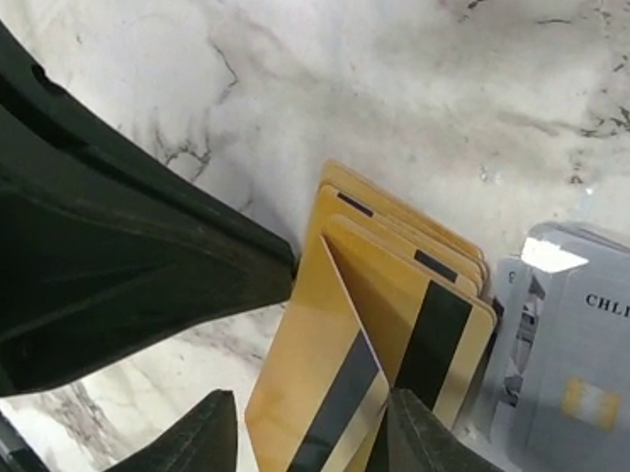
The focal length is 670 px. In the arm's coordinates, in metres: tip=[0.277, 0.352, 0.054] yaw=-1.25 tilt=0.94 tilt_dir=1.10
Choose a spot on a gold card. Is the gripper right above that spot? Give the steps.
Gold card: pixel (320, 396)
Where the gripper would land: (375, 378)
Gap right in the picture ≈ -0.019 m
Gap up in the picture ≈ -0.010 m
Picture right, in the arm's axes = (cos(yaw), sin(yaw)) = (cos(-1.25), sin(-1.25)) = (0.315, -0.949)
Picture up, in the arm's axes = (-sin(yaw), cos(yaw)) = (0.949, 0.315)
Move = gap right × picture right + gap up × picture up = -0.019 × (0.315, -0.949) + (-0.010) × (0.949, 0.315) = (-0.015, 0.015) m
Goal = tip + move = (0.277, 0.352) + (-0.015, 0.015) = (0.262, 0.367) m
Distance to move = √((-0.015)² + 0.015²) = 0.021 m
Lined up (within 0.02 m)? 0.021 ≥ 0.02, so no
